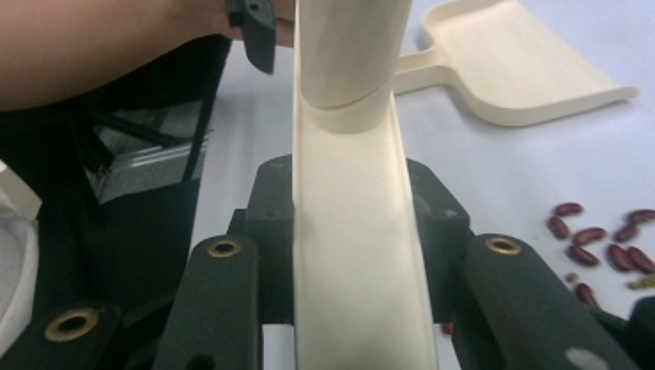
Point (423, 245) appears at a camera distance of 8.1 centimetres.
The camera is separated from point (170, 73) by 131.1 centimetres.
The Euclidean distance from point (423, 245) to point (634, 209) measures 20.6 centimetres.
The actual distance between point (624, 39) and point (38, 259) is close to 50.2 centimetres.
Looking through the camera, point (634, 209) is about 22.0 centimetres away.
